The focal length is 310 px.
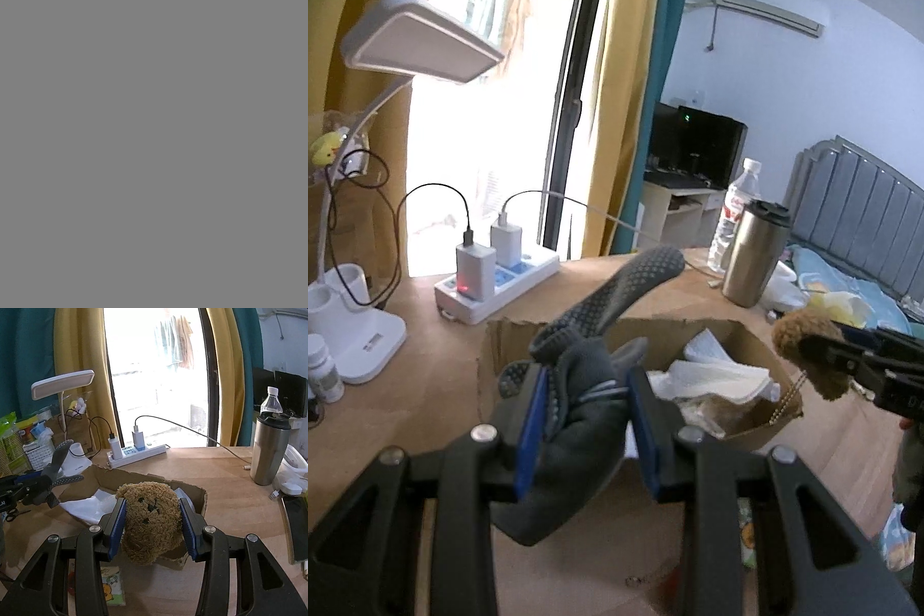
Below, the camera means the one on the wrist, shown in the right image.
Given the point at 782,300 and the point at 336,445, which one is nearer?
the point at 336,445

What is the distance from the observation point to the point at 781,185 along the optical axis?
6.017ft

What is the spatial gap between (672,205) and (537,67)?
984mm

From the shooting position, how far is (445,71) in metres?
0.14

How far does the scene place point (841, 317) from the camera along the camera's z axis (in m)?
0.44

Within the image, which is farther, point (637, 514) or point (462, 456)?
point (637, 514)

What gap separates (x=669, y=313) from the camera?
0.44m

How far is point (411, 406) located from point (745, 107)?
229.8 centimetres

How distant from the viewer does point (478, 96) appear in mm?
1177

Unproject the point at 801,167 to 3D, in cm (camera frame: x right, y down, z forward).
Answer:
(129.4, -93.1, 170.5)

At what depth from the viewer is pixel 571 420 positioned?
107mm

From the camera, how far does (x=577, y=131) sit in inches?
43.73

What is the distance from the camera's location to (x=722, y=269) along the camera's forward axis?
56.8cm

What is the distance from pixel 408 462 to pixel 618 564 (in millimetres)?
180

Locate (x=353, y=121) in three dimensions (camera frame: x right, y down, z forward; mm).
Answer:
(-315, -230, 226)

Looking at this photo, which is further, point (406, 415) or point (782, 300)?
point (782, 300)

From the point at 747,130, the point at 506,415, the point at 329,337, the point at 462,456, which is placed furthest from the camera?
the point at 747,130

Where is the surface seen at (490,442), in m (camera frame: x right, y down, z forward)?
(-0.032, 0.035, 0.071)

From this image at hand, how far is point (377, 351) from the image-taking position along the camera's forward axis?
0.24 meters

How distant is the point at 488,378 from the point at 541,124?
1.25 m

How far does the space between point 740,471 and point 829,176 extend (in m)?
2.33

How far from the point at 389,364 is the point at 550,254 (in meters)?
0.28

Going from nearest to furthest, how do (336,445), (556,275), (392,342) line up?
(336,445)
(392,342)
(556,275)
